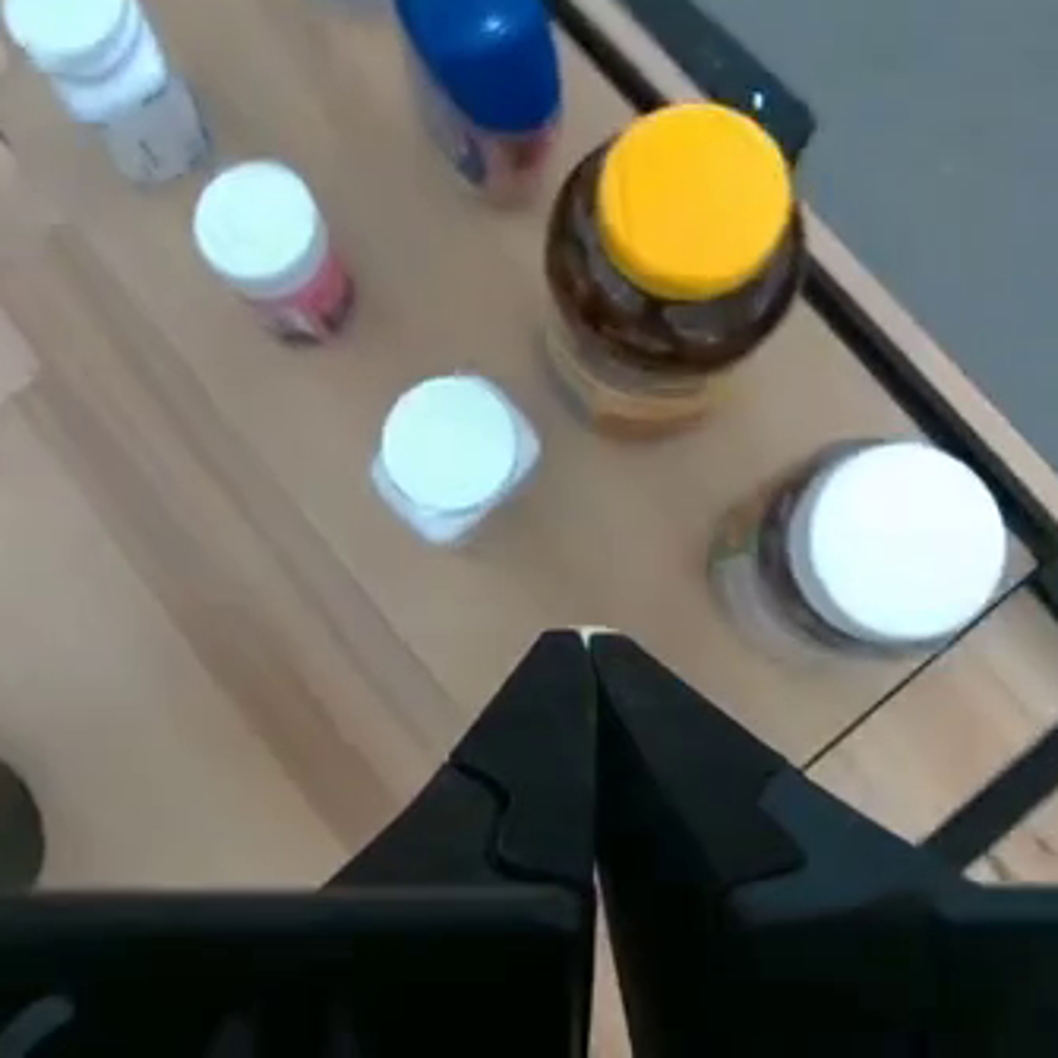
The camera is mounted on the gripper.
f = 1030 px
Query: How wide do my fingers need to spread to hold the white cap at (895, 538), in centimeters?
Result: Somewhere near 5.1 centimeters.
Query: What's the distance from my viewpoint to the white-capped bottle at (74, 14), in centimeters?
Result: That's 32.2 centimeters.
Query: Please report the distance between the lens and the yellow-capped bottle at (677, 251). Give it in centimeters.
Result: Close to 25.3 centimeters.
